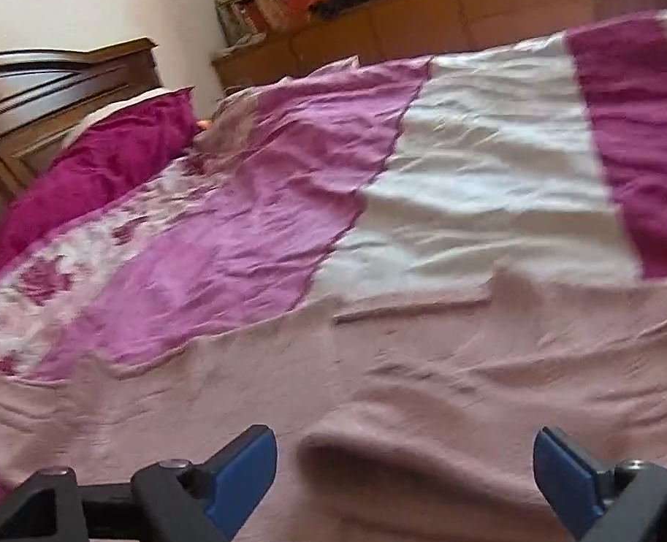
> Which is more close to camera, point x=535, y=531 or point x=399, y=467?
Point x=535, y=531
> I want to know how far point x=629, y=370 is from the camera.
251 mm
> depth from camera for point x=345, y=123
922 mm
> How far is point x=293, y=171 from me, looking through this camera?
884 mm
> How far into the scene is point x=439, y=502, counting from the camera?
222 mm
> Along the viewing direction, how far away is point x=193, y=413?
389 mm
